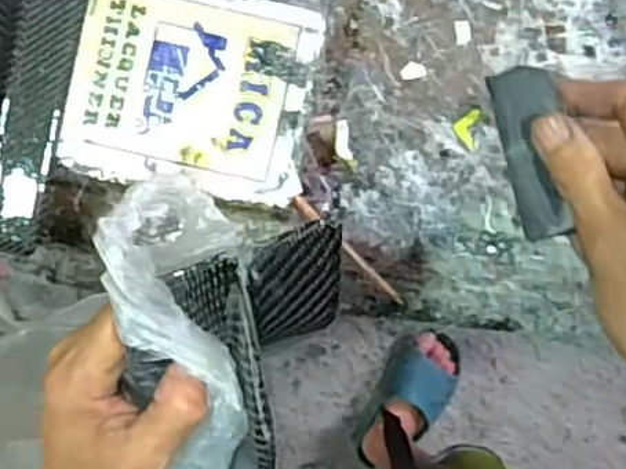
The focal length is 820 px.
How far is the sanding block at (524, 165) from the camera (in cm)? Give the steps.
Endpoints: (517, 65), (555, 236)
True size ~ 7.5 cm
Apparent size = sqrt((555 - 517)**2 + (236 - 65)**2) = 175 px
Depth = focal length * true size / apparent size = 820 * 7.5 / 175 = 35.1 cm
